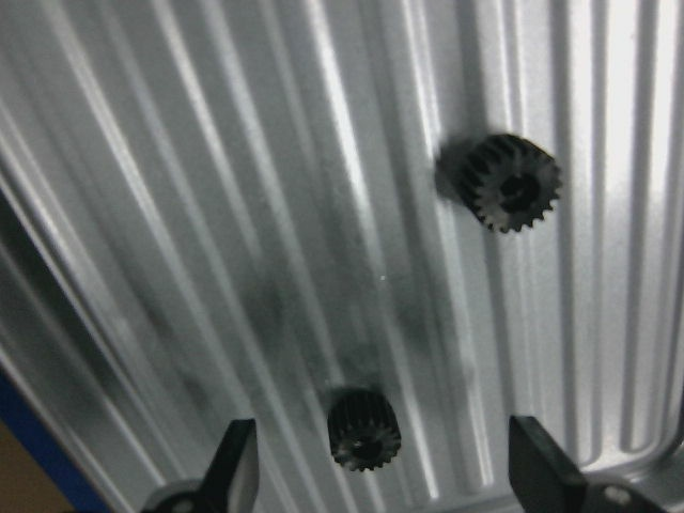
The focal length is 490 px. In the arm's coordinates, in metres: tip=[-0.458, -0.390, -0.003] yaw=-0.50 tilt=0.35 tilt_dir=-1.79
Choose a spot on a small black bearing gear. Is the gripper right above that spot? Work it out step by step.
Small black bearing gear: pixel (364, 433)
Spot straight below the gripper: (381, 438)
Offset right in the image ≈ -0.006 m
Offset up in the image ≈ 0.014 m
Image right, in the arm's axes = (cos(yaw), sin(yaw)) = (cos(-0.50), sin(-0.50)) = (0.878, -0.479)
Image up, in the arm's axes = (-sin(yaw), cos(yaw)) = (0.479, 0.878)
Move = offset right * image right + offset up * image up = -0.006 * (0.878, -0.479) + 0.014 * (0.479, 0.878) = (0.001, 0.015) m
Target = tip + move = (-0.458, -0.390) + (0.001, 0.015) = (-0.457, -0.375) m
Length of the move = sqrt(0.001^2 + 0.015^2) = 0.015 m
Lined up (within 0.02 m)? 0.015 < 0.02, so yes
